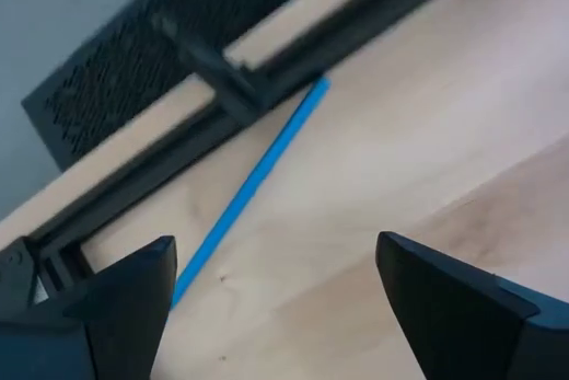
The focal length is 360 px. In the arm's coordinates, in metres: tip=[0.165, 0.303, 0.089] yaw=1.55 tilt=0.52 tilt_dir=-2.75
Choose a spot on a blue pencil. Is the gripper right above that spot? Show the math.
Blue pencil: pixel (250, 184)
Spot straight below the gripper: (297, 241)
Offset right in the picture ≈ -0.026 m
Offset up in the picture ≈ 0.031 m
Picture right, in the arm's axes = (cos(yaw), sin(yaw)) = (cos(1.55), sin(1.55)) = (0.021, 1.000)
Picture up, in the arm's axes = (-sin(yaw), cos(yaw)) = (-1.000, 0.021)
Move = offset right × picture right + offset up × picture up = -0.026 × (0.021, 1.000) + 0.031 × (-1.000, 0.021) = (-0.032, -0.025) m
Target = tip + move = (0.165, 0.303) + (-0.032, -0.025) = (0.133, 0.278) m
Distance to move = √((-0.032)² + (-0.025)²) = 0.041 m
Lined up (within 0.02 m)? 0.041 ≥ 0.02, so no
